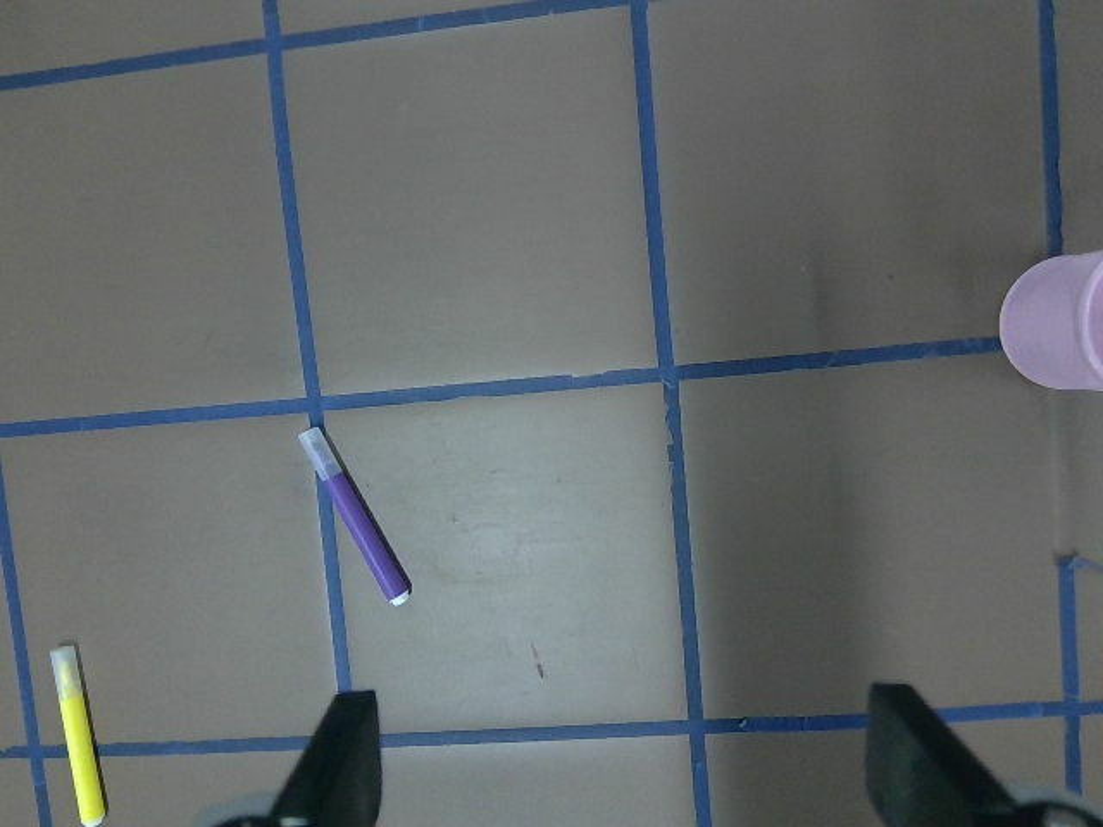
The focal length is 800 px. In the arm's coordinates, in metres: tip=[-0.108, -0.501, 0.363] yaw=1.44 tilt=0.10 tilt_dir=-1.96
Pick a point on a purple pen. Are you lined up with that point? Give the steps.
Purple pen: pixel (366, 533)
Going straight down, the gripper lands at: (629, 458)
Gap right in the picture: about -0.177 m
Gap up in the picture: about -0.051 m
Picture right, in the arm's axes = (cos(yaw), sin(yaw)) = (cos(1.44), sin(1.44)) = (0.130, 0.991)
Picture up, in the arm's axes = (-sin(yaw), cos(yaw)) = (-0.991, 0.130)
Move = gap right * picture right + gap up * picture up = -0.177 * (0.130, 0.991) + (-0.051) * (-0.991, 0.130) = (0.028, -0.182) m
Goal = tip + move = (-0.108, -0.501) + (0.028, -0.182) = (-0.080, -0.683) m
Length of the move = sqrt(0.028^2 + (-0.182)^2) = 0.184 m
Lined up (within 0.02 m)? 0.184 >= 0.02, so no
